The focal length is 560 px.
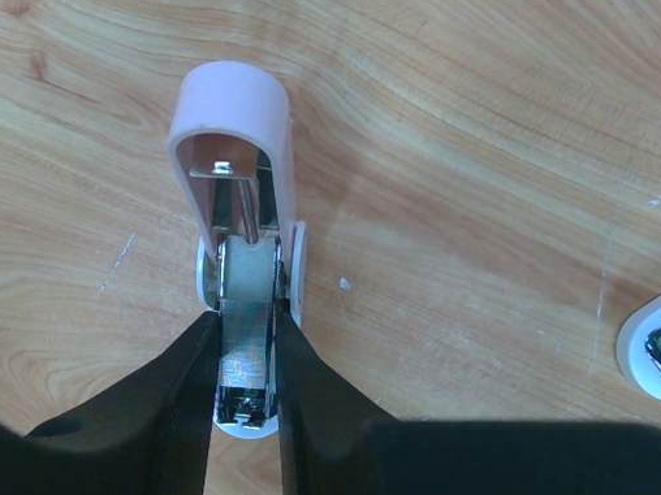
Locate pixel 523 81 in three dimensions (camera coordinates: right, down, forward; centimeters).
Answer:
(5.4, -4.7, 16.5)

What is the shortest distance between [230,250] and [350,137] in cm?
5.0

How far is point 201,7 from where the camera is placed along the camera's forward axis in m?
0.16

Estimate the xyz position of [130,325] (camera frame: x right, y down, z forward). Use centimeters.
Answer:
(-6.3, 2.5, 17.1)

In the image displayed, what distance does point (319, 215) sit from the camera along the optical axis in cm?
16.8

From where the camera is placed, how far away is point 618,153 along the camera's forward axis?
6.52 inches

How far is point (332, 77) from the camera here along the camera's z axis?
0.542 ft

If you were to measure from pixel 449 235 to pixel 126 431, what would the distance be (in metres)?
0.12

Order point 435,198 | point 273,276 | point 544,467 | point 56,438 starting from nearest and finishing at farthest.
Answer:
point 544,467 < point 56,438 < point 273,276 < point 435,198

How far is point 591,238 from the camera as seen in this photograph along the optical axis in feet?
0.55

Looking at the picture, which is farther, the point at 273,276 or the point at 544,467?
the point at 273,276

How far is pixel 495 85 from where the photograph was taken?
0.17 meters

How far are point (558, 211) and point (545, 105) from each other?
1.18 inches

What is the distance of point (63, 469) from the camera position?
0.04 metres

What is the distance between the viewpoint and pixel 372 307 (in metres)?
0.17

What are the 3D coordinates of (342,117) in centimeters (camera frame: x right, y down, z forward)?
(0.3, -3.8, 16.6)

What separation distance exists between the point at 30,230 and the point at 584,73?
17.2 centimetres

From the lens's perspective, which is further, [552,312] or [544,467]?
[552,312]

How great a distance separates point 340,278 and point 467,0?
8.7 cm

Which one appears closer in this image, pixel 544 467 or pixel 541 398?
pixel 544 467

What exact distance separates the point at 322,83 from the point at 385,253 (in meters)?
0.05

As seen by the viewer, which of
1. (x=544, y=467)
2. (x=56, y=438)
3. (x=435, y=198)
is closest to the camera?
(x=544, y=467)

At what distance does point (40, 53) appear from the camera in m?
0.17
